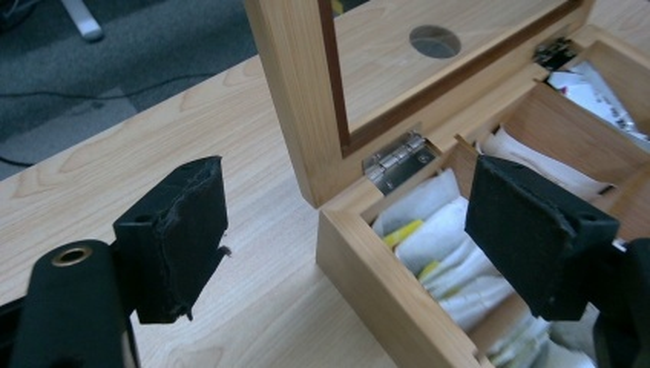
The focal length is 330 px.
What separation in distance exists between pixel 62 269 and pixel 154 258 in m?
0.01

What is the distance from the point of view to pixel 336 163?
138mm

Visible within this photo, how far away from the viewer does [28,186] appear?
22.3cm

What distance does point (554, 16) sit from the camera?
196 mm

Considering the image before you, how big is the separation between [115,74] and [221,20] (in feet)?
1.51

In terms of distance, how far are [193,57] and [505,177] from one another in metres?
1.37

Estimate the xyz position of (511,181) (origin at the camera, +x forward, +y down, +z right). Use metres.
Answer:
(0.072, -0.001, 0.040)

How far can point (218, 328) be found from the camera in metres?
0.18

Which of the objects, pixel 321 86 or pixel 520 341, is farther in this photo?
pixel 520 341

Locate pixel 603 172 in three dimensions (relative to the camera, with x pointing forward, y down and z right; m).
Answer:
(0.180, -0.006, 0.152)

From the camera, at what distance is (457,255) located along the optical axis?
0.17 meters

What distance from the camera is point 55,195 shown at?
0.22 meters

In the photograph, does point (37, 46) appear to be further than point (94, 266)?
Yes

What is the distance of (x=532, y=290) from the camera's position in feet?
0.21

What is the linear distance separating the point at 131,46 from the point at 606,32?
4.741 feet

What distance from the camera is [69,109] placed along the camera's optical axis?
1086 millimetres

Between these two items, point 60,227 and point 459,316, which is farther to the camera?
point 60,227

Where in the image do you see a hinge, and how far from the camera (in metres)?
(394, 160), 0.157 metres
